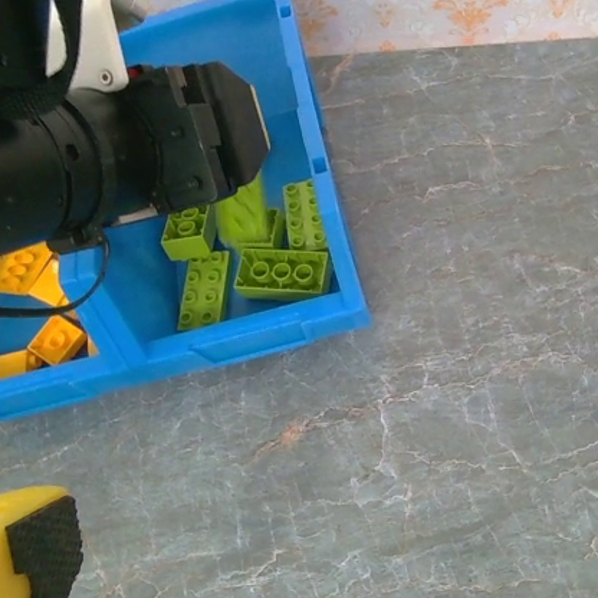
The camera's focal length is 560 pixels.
Work out where to send the fingers, relative to themselves, to reach the blue bin located at x=243, y=29. Use a full sentence. -> Relative to the jaws and in their own frame, the blue bin located at x=243, y=29 is 3.2 inches left, 2.9 inches up and 15.2 inches forward.
so is the green lego brick located at x=201, y=306 left of the tool tip or what
(Y/N) -> Y
Along the viewing direction, how far away is the green lego brick located at x=201, y=306? Use a full sentence. -> The z-distance from the camera to the green lego brick located at x=201, y=306 is 16.0 inches.
